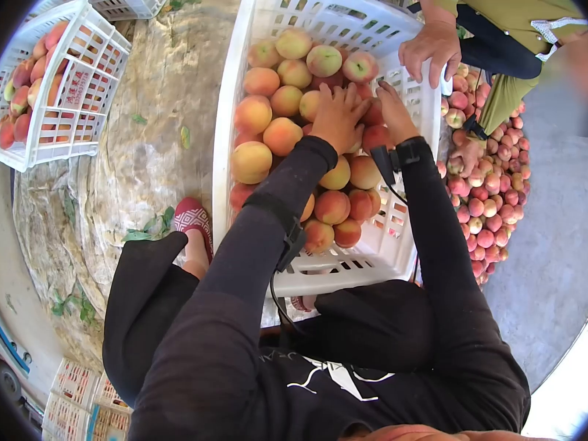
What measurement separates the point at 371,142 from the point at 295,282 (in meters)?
0.294

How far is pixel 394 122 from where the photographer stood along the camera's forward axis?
0.318m

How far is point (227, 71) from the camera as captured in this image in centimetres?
22.2

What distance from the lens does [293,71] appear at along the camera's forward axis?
1.241ft

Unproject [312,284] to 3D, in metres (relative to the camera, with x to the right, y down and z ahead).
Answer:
(0.029, 0.101, 0.344)

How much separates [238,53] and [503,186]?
1.012m

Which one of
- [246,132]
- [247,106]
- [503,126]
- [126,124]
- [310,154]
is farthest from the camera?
[503,126]

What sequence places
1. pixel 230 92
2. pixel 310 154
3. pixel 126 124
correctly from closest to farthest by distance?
pixel 230 92, pixel 310 154, pixel 126 124

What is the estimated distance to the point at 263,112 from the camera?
0.340 metres

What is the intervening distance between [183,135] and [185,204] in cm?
17.8

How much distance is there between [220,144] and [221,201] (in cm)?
7.1

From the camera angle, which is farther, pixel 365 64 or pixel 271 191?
pixel 365 64

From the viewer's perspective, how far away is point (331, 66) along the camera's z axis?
0.351 meters

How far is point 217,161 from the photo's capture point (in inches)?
10.13

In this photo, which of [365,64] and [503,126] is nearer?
[365,64]

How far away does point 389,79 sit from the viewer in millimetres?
401

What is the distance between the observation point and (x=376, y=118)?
1.293 feet

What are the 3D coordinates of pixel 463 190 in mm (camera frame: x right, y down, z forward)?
(603, -106, 636)

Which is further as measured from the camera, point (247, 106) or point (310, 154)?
point (247, 106)

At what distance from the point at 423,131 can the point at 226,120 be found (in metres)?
0.322

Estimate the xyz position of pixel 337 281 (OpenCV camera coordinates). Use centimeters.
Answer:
(7.1, 10.0, 35.6)

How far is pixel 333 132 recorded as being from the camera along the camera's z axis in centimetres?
33.9

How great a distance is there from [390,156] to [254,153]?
224mm
